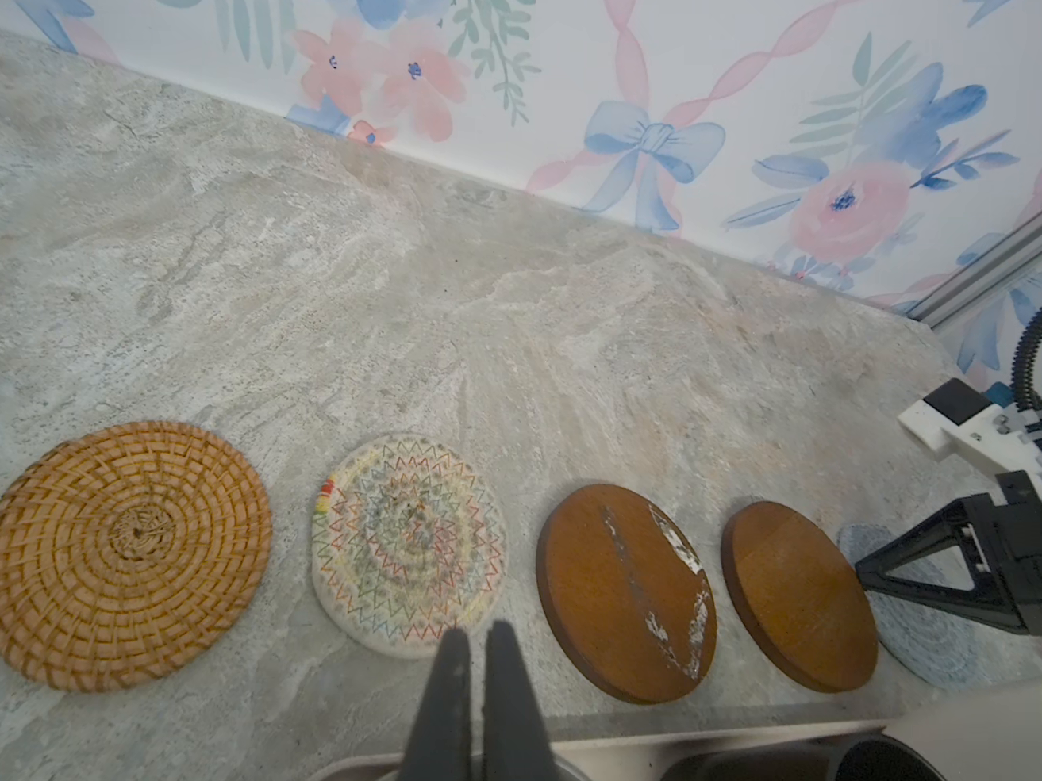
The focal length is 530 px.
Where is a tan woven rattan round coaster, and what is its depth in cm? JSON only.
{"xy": [124, 553], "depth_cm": 22.4}
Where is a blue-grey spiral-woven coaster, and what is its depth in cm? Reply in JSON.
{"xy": [922, 633], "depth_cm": 37.1}
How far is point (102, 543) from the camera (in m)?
0.223
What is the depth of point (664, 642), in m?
0.285
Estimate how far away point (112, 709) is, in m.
0.199
